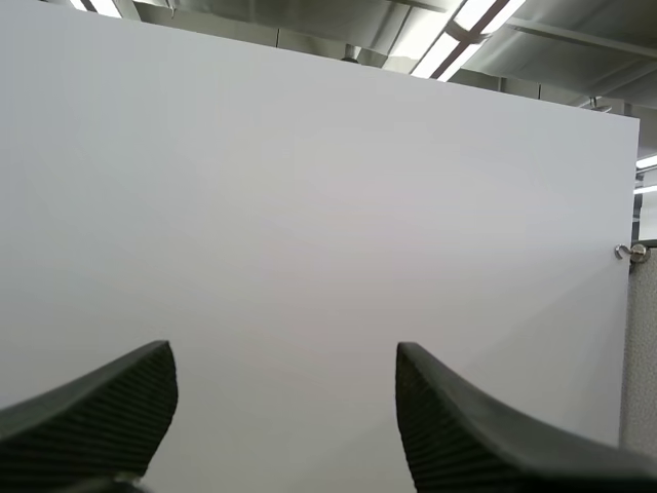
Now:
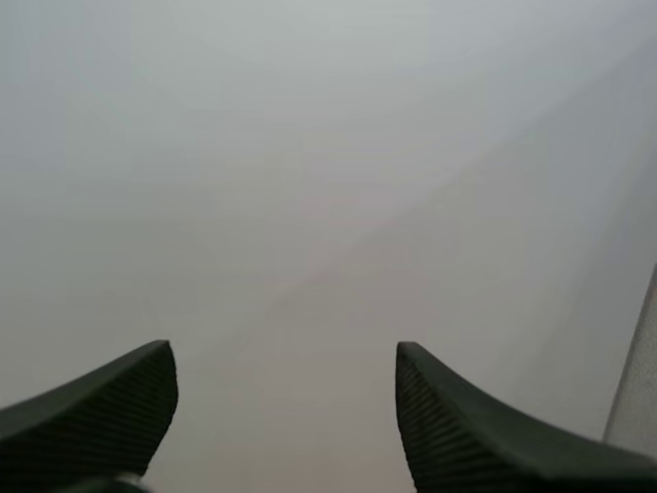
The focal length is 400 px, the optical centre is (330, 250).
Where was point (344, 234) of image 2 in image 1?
[320, 446]
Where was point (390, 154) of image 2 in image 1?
[365, 374]
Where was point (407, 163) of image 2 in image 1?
[379, 382]
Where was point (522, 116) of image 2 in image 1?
[477, 345]
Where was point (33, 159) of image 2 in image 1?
[49, 367]
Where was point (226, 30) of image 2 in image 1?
[236, 274]
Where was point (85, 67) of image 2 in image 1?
[116, 296]
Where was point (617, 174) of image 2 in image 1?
[566, 395]
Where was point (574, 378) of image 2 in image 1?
out of view
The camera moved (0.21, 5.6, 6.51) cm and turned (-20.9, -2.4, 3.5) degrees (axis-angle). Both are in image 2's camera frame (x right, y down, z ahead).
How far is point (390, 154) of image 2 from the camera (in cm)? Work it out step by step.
Same point in image 1: (365, 374)
Lens distortion: small
Without the rotation = (365, 374) rotated by (20.9, 2.4, -3.5) degrees = (383, 222)
Disparity in y = 222 - 154 = 68 px
Pixels from centre = 222 - 250 = -28 px
Depth = (focal length · move down - pixels from centre · move ahead) / disparity = (400 · 5.6 - (-28) · 6.51) / 68 = (2240 - (-182.28)) / 68 = 2422.28 / 68 = 35.6 cm
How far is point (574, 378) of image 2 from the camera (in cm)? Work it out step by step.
Same point in image 1: out of view, so can't triangulate
Estimated depth ≈ 45.8 cm
